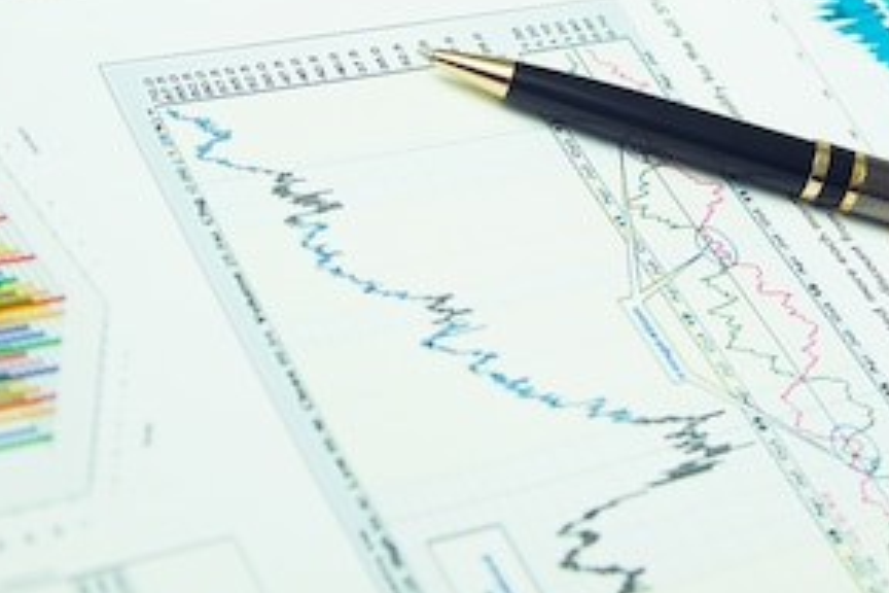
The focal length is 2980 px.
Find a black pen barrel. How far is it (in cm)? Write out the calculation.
Position in the image: (665, 128)
Opposite edges: (510, 81), (807, 171)
Span in pixels = √((807 − 510)² + (171 − 81)²) = 310 px
Actual span ≈ 5.8 cm
Depth = focal length × actual span ÷ span in pixels = 2980 × 5.8 ÷ 310 = 55.8 cm
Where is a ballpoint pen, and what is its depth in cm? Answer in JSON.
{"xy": [807, 168], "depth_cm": 56.4}
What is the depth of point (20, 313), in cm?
49.4
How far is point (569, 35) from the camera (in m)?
0.580
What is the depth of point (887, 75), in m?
0.603
